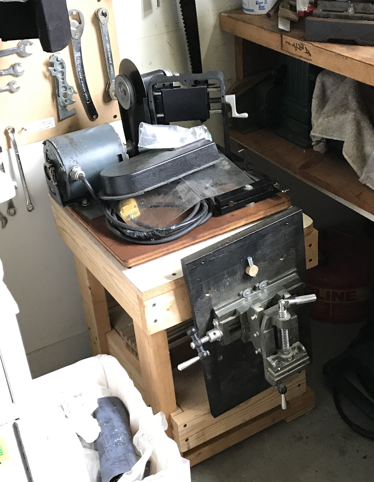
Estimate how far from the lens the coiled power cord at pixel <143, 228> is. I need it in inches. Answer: Somewhere near 71.7 in.
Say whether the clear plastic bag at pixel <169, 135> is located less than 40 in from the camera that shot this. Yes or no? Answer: No.
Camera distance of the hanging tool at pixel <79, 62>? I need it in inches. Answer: Roughly 80.4 in.
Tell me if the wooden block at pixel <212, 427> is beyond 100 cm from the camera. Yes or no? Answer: Yes.
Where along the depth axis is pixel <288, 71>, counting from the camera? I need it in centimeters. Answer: Looks like 221.9 cm.
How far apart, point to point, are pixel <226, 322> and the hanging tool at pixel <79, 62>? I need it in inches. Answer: Somewhere around 29.5 in.
